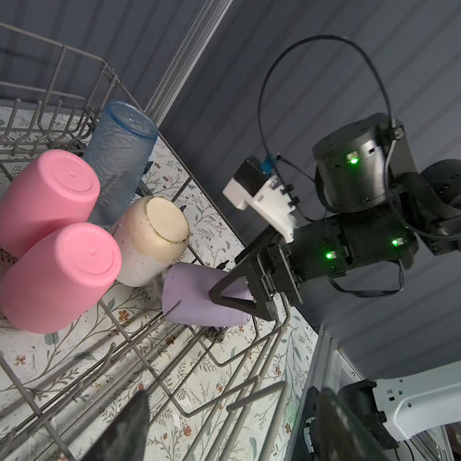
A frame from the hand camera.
Query: In a copy of this image mirrored top-to-bottom, is the pink cup at x=50, y=197 to the left or right of the beige cup at x=152, y=230?
[A] left [B] right
Result: A
Query: Would the pink cup at x=50, y=197 be left of centre in a horizontally flipped copy of this image?
[A] no [B] yes
Result: A
